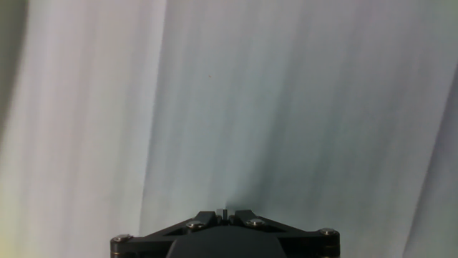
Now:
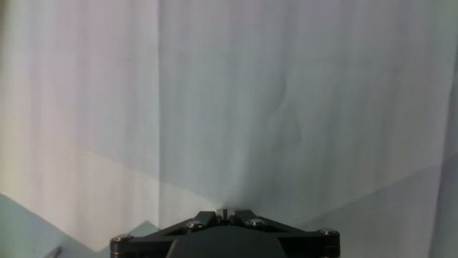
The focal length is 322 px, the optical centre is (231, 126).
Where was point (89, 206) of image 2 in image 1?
out of view
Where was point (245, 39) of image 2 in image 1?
[223, 195]
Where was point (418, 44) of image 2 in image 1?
[376, 223]
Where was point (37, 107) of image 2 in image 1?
[23, 225]
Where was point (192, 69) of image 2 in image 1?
[171, 213]
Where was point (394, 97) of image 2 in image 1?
out of view
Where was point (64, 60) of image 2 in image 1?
[53, 189]
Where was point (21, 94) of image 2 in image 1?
[9, 212]
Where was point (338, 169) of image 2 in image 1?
out of view
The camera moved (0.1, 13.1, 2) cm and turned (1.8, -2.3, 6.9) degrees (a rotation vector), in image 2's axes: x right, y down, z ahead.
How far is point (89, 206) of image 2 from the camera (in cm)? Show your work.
Match in image 1: out of view, so can't triangulate
Depth ≈ 27.2 cm
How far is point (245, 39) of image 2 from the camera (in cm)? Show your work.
Match in image 1: (223, 195)
Lens distortion: small
Without the rotation = (223, 195) rotated by (-1.8, 2.3, -6.9) degrees = (245, 205)
Disparity in y = 205 − 39 = 166 px
Pixels from centre = 205 − 126 = 79 px
Depth = (focal length × move down − pixels from centre × move ahead) ÷ disparity = (322 × 13.1 − 79 × 2) ÷ 166 = (4218.2 − 158) ÷ 166 = 4060.2 ÷ 166 = 24.5 cm
